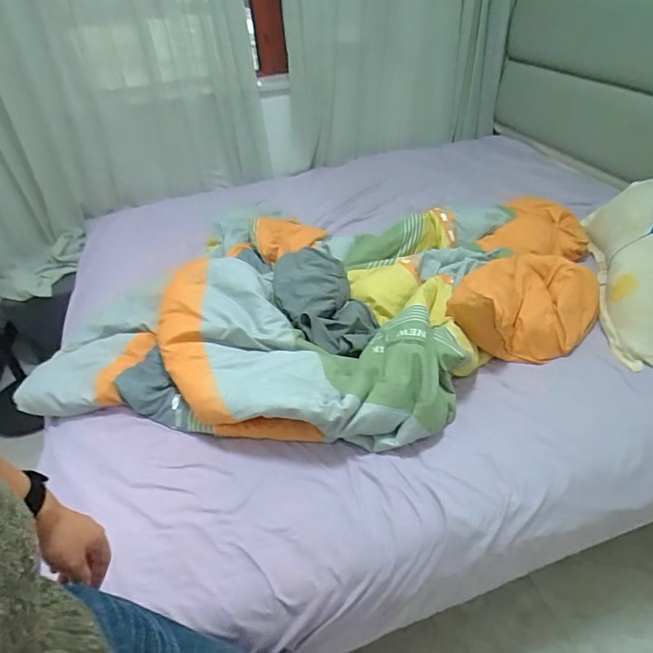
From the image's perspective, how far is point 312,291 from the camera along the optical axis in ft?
3.892

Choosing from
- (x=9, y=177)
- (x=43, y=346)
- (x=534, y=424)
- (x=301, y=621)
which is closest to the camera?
(x=301, y=621)

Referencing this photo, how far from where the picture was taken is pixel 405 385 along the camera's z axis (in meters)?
0.921

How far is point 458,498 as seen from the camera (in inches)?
34.20

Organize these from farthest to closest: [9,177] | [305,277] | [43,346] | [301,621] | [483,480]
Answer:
1. [43,346]
2. [9,177]
3. [305,277]
4. [483,480]
5. [301,621]

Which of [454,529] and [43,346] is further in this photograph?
[43,346]

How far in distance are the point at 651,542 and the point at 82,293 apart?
6.329ft

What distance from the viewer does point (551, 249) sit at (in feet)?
4.693

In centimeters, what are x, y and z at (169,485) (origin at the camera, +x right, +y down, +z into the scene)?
(-30.8, 31.1, 90.1)

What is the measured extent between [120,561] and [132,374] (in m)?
0.417

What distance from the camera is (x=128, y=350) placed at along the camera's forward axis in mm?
1159

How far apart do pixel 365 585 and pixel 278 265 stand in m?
0.805

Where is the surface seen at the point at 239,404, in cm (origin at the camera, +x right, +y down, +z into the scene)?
(-16.8, 15.1, 88.6)

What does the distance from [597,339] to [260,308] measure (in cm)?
82.8

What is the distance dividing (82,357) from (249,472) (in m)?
0.565

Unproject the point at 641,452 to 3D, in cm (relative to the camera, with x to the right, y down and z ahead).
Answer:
(63.8, 25.6, 93.1)

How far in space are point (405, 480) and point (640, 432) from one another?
506 millimetres

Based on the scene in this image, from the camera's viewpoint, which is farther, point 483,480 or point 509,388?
point 509,388

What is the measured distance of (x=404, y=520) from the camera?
0.845 metres

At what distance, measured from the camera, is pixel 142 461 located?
95.1 cm

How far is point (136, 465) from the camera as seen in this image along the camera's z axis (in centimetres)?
94.4

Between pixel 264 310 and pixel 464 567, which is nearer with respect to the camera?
pixel 464 567

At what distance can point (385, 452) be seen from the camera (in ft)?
3.045
